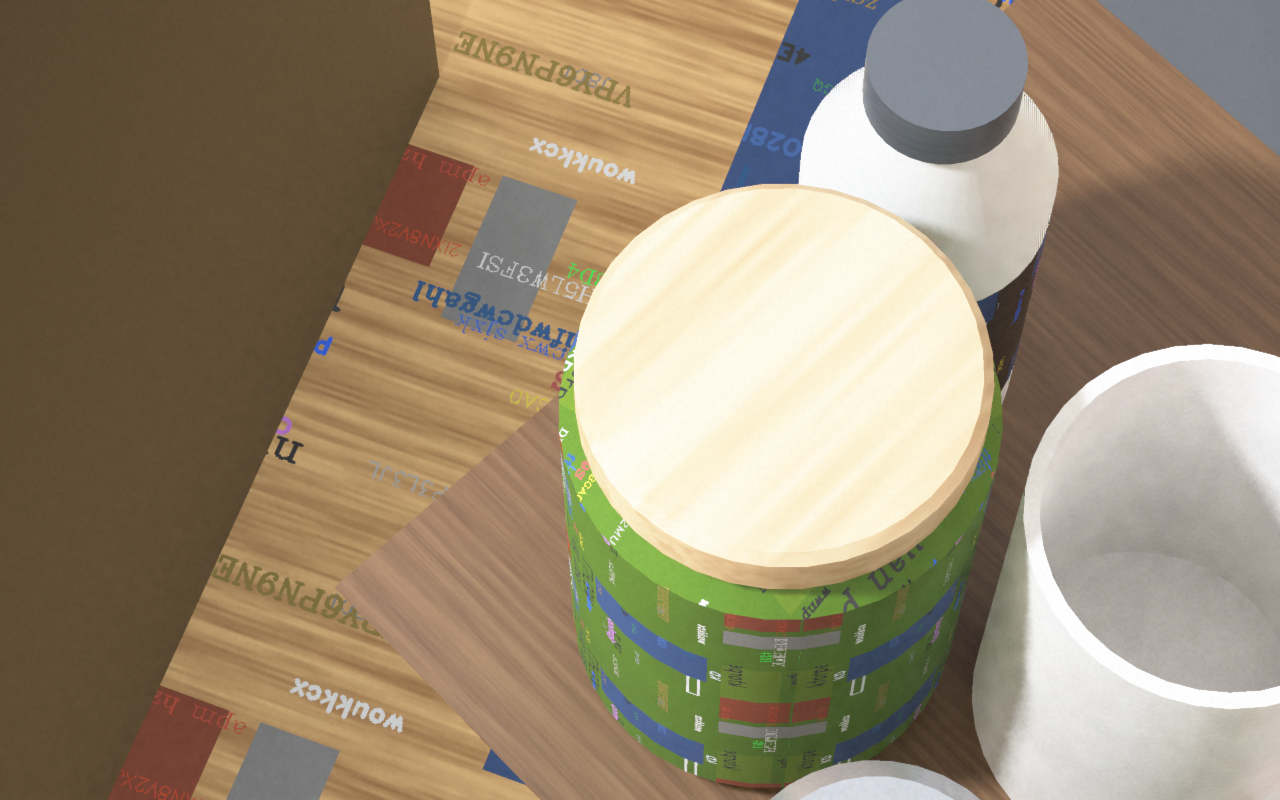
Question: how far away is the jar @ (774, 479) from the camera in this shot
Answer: 55.3 cm

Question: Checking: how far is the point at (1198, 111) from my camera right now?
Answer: 73.0 cm

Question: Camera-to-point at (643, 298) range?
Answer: 56.7 cm

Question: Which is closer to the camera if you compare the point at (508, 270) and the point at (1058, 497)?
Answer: the point at (1058, 497)

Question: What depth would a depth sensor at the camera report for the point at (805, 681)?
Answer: 59.6 cm

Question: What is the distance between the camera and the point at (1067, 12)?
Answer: 74.1 cm

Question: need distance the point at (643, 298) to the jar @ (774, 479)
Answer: 4.2 cm

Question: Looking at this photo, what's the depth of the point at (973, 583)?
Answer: 68.4 cm

